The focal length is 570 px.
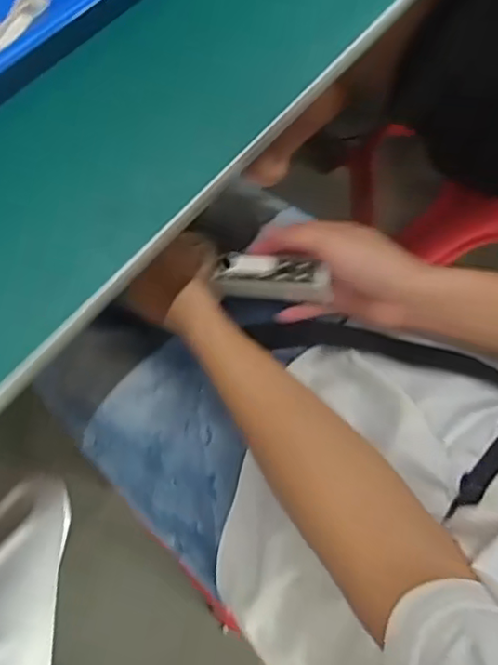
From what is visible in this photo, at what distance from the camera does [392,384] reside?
0.465m

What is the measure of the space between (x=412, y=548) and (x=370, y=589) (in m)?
0.029

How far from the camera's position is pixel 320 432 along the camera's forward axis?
38.4cm

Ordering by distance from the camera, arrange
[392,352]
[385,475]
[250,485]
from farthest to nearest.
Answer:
1. [392,352]
2. [250,485]
3. [385,475]

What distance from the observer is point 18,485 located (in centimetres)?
61.6

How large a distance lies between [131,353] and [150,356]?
0.018 metres

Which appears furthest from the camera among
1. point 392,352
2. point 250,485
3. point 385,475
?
point 392,352

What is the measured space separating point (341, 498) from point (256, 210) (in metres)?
0.296

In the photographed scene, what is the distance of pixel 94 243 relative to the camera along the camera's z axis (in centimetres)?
45.2

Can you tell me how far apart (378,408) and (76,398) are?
0.794 ft

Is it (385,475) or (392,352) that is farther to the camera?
(392,352)

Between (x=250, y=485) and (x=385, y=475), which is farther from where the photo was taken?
(x=250, y=485)

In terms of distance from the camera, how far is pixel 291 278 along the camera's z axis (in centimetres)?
48.7

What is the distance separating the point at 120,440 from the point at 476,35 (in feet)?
1.747

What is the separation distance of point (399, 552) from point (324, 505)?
4.0cm

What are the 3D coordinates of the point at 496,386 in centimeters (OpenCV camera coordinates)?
(16.2, 2.9, 46.0)

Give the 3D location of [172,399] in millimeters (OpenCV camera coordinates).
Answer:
(-70, 50, 484)

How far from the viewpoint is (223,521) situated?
460mm

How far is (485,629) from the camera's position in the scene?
27.7 centimetres

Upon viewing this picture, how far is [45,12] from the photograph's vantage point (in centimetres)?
31.5

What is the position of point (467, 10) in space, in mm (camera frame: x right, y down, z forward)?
(211, -329, 584)

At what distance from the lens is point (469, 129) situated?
67.1 cm

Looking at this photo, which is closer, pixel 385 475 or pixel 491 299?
pixel 385 475
